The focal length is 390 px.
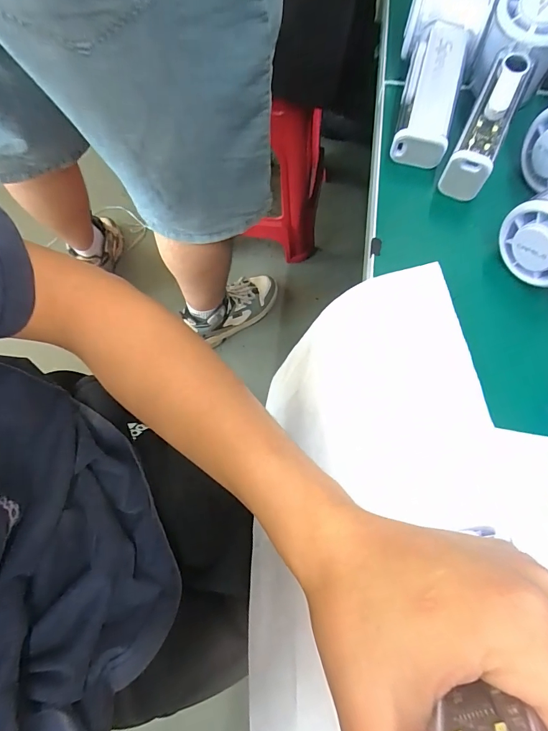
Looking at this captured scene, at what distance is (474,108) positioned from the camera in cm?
28.6

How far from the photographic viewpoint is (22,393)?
0.277m

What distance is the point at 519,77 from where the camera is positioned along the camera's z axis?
0.277m

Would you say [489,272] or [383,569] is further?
[489,272]

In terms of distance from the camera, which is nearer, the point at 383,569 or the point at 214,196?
the point at 383,569

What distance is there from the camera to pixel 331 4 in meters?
0.635

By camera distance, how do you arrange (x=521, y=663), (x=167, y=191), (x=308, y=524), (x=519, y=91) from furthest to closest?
(x=167, y=191) > (x=519, y=91) > (x=308, y=524) > (x=521, y=663)

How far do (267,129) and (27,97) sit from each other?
30.1cm

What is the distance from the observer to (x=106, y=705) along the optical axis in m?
0.308

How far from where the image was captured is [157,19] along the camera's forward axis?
34.0 centimetres

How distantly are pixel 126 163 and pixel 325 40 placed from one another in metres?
0.458

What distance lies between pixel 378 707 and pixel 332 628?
2.5 centimetres

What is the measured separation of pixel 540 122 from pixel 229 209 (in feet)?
1.368

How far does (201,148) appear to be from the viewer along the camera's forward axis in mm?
487

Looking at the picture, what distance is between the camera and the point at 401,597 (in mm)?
121

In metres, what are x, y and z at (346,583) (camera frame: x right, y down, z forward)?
(0.026, 0.078, 0.134)

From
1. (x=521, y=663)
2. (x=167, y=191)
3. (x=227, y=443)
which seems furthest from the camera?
(x=167, y=191)

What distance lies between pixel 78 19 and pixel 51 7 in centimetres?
1.8

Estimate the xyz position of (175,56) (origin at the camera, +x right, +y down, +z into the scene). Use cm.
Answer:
(-9.2, -28.7, 37.7)

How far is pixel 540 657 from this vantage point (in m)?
0.095

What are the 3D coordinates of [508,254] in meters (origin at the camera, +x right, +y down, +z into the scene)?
(0.166, -0.078, 0.273)
